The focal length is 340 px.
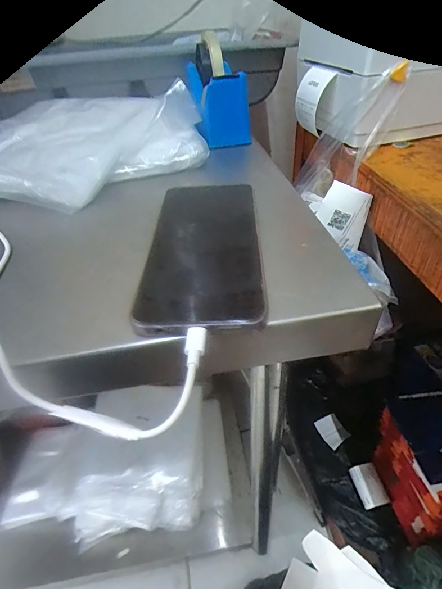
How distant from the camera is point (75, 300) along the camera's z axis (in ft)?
1.196

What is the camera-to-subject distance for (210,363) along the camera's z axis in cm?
20.2

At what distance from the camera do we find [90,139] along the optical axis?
0.391 m

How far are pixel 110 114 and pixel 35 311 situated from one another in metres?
0.269

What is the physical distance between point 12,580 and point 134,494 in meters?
0.401

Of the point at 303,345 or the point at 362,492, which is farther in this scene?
the point at 362,492

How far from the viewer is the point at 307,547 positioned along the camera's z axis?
0.417 meters

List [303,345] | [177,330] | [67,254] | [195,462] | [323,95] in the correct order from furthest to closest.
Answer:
[195,462] > [323,95] > [67,254] > [303,345] > [177,330]

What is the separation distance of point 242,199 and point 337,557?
433 mm

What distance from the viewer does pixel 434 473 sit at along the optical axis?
22.45 inches

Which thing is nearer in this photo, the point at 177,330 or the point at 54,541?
the point at 177,330

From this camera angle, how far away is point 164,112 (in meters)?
0.375

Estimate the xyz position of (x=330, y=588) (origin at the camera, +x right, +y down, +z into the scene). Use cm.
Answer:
(12.5, 33.7, 39.3)

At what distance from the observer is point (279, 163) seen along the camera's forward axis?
95.6cm

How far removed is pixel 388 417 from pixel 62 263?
646 mm

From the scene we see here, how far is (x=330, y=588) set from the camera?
393mm

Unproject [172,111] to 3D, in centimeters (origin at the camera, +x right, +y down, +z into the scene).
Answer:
(-5.4, -20.2, 37.7)

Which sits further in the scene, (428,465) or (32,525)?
(32,525)

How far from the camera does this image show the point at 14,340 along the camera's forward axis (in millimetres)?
308

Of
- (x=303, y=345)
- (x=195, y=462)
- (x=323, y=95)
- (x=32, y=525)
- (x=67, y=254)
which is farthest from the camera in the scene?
(x=32, y=525)

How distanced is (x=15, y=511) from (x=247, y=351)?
833 mm

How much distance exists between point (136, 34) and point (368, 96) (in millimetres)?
507

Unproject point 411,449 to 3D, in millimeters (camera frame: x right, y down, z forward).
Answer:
(335, 274, 603)
